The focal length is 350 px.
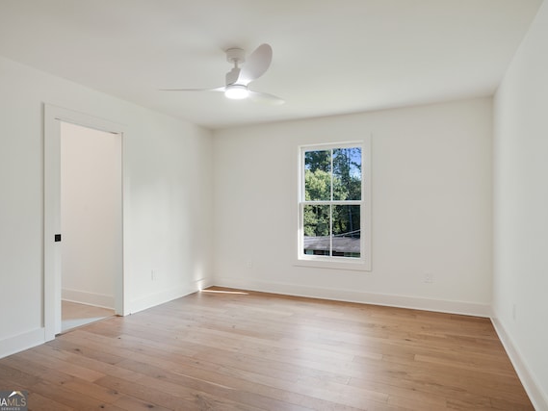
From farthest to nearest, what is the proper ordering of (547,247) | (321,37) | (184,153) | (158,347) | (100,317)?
(184,153), (100,317), (158,347), (321,37), (547,247)

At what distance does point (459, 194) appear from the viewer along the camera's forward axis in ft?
13.4

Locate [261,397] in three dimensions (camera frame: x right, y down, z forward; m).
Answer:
(-0.08, 1.25, 2.31)

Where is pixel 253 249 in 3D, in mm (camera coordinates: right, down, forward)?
(-303, 662, 5294)

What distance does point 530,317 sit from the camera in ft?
7.84

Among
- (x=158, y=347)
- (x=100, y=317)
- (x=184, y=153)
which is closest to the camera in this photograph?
(x=158, y=347)

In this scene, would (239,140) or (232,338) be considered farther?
(239,140)

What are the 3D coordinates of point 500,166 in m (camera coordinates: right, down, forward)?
(2.22, -0.38, 3.47)

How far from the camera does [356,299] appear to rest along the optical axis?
458 centimetres

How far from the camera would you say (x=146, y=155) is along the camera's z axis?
4.39 m

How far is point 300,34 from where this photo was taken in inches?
96.9

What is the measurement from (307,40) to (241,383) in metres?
2.49

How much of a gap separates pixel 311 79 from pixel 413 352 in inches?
102

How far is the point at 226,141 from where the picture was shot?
18.0 feet

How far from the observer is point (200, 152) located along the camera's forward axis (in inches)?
211

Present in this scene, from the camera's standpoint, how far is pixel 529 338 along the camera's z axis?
7.92ft

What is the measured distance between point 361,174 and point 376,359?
2.46 metres

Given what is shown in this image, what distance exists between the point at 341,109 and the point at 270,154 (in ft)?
4.16

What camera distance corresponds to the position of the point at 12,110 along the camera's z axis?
2.97 m

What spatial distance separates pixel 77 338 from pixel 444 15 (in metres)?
3.99

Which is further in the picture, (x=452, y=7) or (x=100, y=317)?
(x=100, y=317)

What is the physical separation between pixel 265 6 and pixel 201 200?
3.60m
